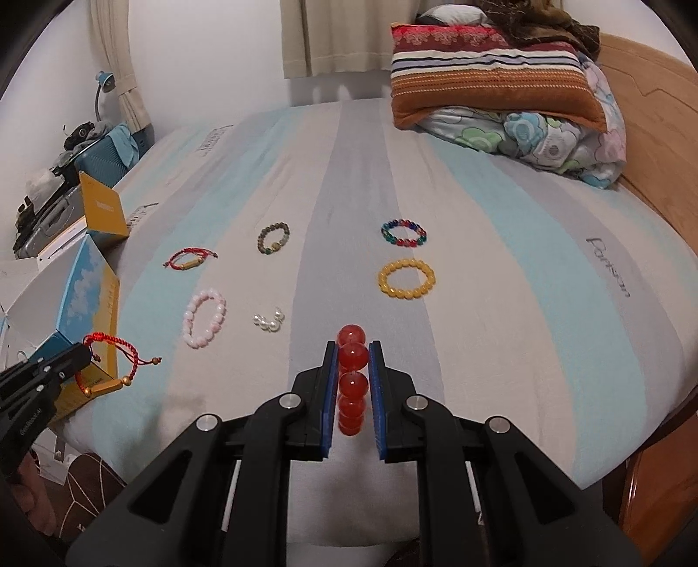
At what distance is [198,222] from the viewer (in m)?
0.456

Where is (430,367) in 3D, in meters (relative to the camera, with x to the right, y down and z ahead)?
(0.072, 0.081, 0.248)

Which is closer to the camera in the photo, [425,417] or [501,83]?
[425,417]

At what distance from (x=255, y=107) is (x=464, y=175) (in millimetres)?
1045

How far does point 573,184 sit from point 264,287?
2.588 ft

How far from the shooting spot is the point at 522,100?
0.484m

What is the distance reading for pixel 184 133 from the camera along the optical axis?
3.093 feet

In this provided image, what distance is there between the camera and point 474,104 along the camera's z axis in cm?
58.9

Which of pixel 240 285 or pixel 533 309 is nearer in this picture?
pixel 533 309

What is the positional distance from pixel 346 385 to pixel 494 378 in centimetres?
19.4

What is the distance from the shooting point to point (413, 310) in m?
0.295

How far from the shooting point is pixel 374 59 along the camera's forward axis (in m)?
0.810

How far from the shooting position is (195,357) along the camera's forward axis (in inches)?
10.27

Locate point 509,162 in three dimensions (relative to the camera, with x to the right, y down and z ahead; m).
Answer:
(0.436, -0.349, 0.619)

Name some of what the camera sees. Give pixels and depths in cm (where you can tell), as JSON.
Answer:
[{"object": "multicolour bracelet", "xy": [403, 233]}, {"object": "folded quilt", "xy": [523, 87], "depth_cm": 45.5}, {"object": "yellow bracelet", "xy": [406, 279]}, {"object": "pink bead bracelet", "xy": [204, 317]}, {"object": "box", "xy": [89, 297]}, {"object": "red bead bracelet", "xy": [351, 356]}]

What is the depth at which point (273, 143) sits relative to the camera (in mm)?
746

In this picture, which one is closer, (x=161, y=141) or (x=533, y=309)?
(x=533, y=309)

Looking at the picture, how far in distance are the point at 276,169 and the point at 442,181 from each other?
39.2 cm
